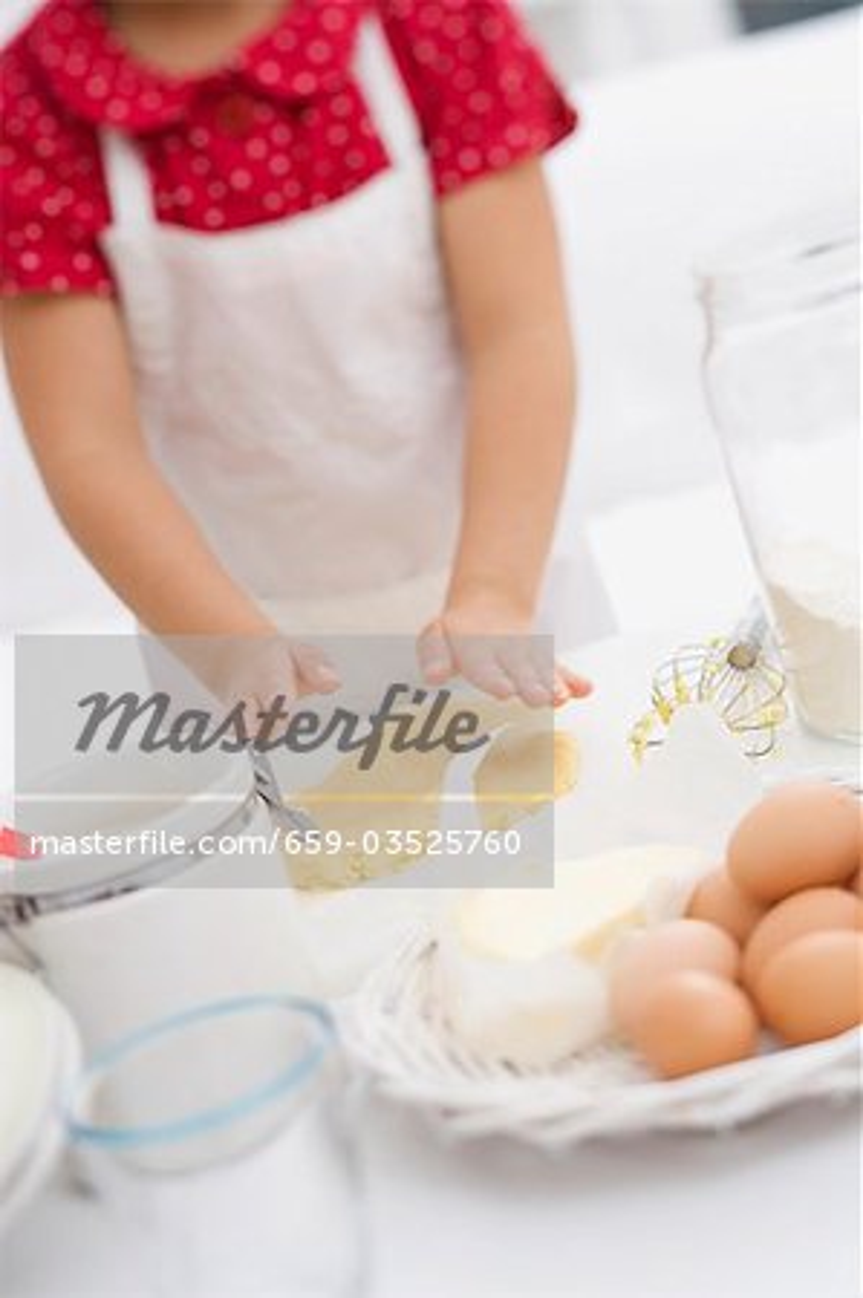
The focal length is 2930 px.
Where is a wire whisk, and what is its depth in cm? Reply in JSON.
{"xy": [723, 687], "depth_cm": 149.7}
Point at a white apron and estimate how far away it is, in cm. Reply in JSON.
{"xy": [307, 385], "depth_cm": 195.3}
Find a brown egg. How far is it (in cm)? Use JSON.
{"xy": [668, 961], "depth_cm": 114.7}
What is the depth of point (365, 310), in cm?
192.7
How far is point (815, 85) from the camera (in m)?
2.694
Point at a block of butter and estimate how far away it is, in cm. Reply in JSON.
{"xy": [572, 904], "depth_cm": 121.4}
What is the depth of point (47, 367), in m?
1.825
